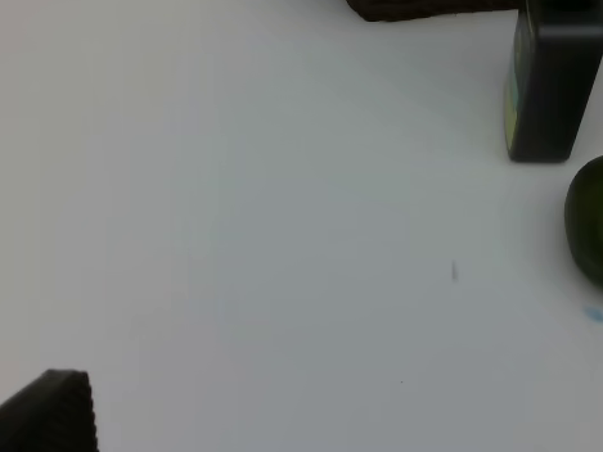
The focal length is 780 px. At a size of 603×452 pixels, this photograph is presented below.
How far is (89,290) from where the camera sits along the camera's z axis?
416 mm

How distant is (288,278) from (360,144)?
0.321 feet

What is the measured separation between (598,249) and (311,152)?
17.1cm

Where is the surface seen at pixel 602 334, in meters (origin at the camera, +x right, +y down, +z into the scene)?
(0.148, 0.053, 0.381)

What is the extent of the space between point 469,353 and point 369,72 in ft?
0.645

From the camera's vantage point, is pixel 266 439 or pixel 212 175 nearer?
pixel 266 439

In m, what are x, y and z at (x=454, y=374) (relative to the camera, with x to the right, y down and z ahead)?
(0.074, 0.071, 0.376)

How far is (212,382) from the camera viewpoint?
1.257 feet

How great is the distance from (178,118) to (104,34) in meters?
0.094

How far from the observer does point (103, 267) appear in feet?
1.389

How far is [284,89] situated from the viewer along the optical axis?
48.6 cm

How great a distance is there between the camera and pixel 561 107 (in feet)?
1.303

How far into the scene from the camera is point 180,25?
20.61 inches

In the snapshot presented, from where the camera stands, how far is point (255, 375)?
383 mm

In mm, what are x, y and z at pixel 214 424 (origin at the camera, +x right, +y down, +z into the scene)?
(-41, 93, 372)

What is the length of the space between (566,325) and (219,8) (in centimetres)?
30.8

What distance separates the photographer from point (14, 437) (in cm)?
10.0

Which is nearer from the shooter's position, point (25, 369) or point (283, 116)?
point (25, 369)

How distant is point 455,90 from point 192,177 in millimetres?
169

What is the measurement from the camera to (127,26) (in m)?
0.525
